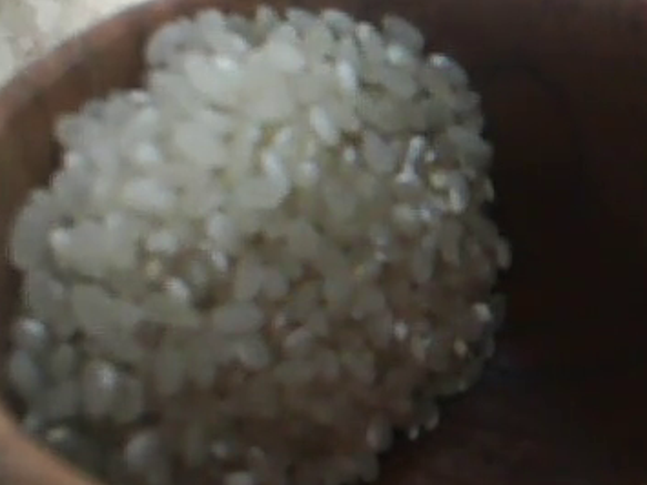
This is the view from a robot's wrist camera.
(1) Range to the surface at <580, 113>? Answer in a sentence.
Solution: The camera sees the surface at <580, 113> at a depth of 9.8 cm.
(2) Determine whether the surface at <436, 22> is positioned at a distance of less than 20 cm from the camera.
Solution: Yes
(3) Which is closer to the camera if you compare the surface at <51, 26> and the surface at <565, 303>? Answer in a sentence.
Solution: Of the surface at <51, 26> and the surface at <565, 303>, the shallower in depth is the surface at <565, 303>.
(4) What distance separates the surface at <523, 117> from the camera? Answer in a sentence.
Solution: Along the camera's viewing axis, the surface at <523, 117> is 10.2 cm out.
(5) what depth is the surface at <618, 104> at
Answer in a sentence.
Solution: The surface at <618, 104> has a depth from the camera of 9.5 cm.
